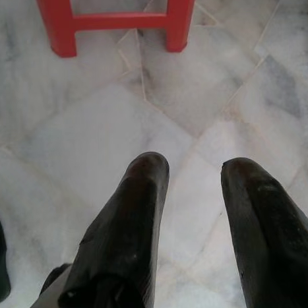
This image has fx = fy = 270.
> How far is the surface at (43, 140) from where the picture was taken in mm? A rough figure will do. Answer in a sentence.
From the lens, the surface at (43, 140) is about 654 mm away.
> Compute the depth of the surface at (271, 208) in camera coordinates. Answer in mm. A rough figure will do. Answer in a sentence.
Seen from the camera, the surface at (271, 208) lies at a depth of 62 mm.
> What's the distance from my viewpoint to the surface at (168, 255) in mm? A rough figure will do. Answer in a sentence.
The photo places the surface at (168, 255) at a depth of 652 mm.
